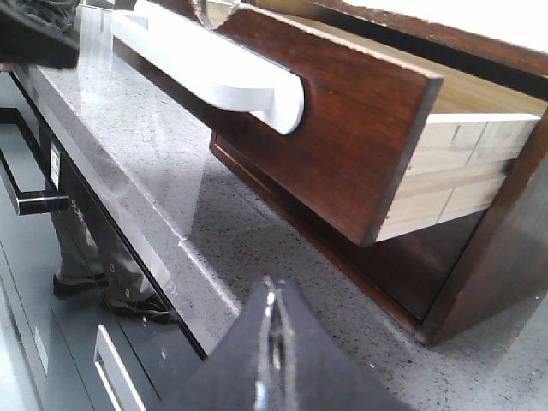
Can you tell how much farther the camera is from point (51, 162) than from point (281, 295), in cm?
Around 59.2 centimeters, I think.

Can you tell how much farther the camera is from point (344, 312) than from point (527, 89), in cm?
Around 6.1 centimeters, I think.

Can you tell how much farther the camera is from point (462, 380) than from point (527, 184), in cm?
Around 4.3 centimeters, I think.

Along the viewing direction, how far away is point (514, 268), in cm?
It's roughly 32.8 centimeters from the lens.

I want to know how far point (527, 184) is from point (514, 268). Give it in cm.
My estimate is 10.9 centimeters.

